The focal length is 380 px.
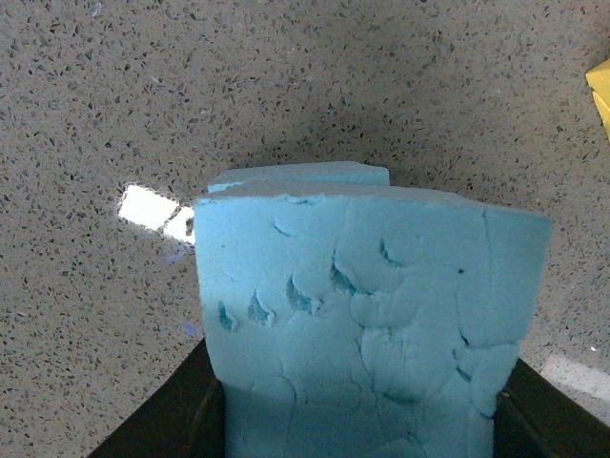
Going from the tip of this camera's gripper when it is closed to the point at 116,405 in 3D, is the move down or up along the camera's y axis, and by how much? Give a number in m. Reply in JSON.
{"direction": "down", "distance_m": 0.066}

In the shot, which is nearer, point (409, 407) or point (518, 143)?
point (409, 407)

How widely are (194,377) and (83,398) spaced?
0.516 feet

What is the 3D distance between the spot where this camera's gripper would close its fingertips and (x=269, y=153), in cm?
9.3

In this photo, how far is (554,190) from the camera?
0.634 ft

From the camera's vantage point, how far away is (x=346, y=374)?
6.5 centimetres

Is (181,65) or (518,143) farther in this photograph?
(518,143)

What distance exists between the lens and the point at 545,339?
21.1 centimetres

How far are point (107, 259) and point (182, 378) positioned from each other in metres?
0.126

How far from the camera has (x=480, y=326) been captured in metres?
0.064

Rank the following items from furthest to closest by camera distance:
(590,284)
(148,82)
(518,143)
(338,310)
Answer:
1. (590,284)
2. (518,143)
3. (148,82)
4. (338,310)

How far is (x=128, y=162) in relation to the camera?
0.542 feet

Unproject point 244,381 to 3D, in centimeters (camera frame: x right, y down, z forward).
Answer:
(-1.1, 2.6, 6.8)

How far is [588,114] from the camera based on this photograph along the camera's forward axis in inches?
7.38

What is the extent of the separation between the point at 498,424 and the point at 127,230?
159 mm

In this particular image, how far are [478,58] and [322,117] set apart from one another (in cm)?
7.8

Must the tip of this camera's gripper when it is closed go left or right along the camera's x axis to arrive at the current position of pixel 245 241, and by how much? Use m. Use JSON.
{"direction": "left", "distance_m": 0.020}

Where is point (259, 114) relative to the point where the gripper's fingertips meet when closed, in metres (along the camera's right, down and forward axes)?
(-0.030, -0.071, 0.066)

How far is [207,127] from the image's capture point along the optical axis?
16.6cm

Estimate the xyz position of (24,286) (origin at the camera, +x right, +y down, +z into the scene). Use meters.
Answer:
(-0.127, 0.024, 0.171)

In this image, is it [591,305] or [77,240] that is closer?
[77,240]

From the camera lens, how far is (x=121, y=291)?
17.6 cm

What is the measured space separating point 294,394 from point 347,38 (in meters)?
0.152

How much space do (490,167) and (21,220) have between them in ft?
0.714

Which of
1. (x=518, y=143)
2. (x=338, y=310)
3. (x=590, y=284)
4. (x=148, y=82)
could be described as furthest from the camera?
(x=590, y=284)

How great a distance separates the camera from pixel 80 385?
0.184 metres

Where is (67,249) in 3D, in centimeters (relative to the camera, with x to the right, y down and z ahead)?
(-10.7, 0.7, 16.9)
